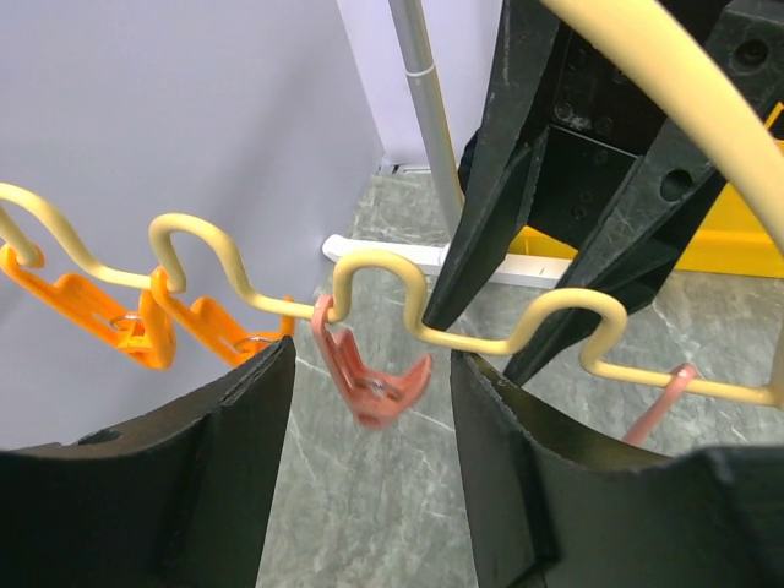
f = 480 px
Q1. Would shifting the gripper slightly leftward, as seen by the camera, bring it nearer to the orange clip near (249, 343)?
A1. Yes.

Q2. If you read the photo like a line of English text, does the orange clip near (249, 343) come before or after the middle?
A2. Before.

